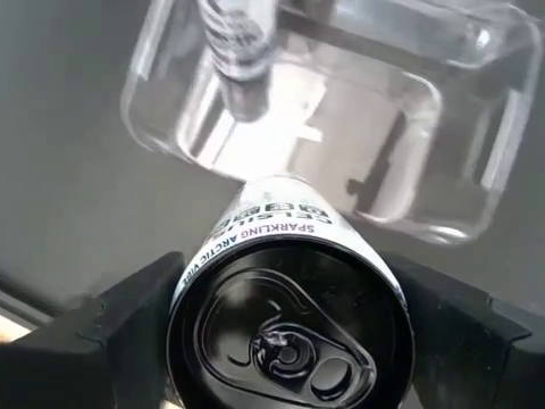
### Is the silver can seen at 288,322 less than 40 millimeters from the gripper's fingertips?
yes

